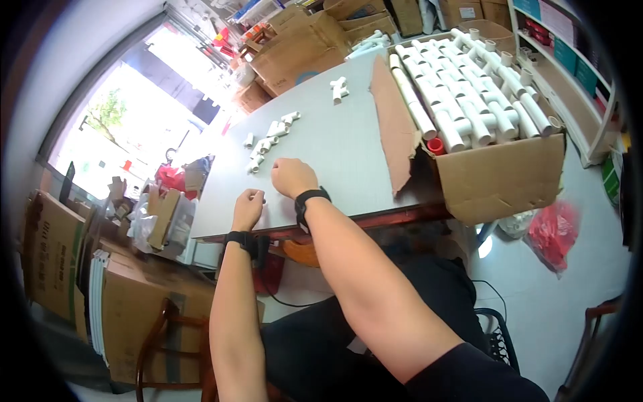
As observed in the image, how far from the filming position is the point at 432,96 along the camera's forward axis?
28.0 centimetres

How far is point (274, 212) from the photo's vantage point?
1.701ft

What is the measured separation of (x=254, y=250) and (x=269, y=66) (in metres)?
1.497

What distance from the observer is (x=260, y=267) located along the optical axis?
15.71 inches

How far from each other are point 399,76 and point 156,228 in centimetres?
114.8

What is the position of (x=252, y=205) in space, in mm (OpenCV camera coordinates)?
(-146, 8, 414)

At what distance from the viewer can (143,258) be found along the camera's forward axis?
0.846 meters

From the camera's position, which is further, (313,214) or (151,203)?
(151,203)

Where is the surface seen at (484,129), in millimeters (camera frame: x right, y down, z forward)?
(224, -100, 207)

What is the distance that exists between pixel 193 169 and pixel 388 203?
1.369m

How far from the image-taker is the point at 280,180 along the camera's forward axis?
1.285 ft

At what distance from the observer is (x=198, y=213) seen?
0.867 metres

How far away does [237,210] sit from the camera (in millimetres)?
403

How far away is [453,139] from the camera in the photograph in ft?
0.766

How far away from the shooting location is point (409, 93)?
31.4 cm

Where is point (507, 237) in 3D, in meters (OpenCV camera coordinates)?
(0.816, 0.161, 0.624)

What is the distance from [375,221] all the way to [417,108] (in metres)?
0.215

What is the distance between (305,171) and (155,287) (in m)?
0.885

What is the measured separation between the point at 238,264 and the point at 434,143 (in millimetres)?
367
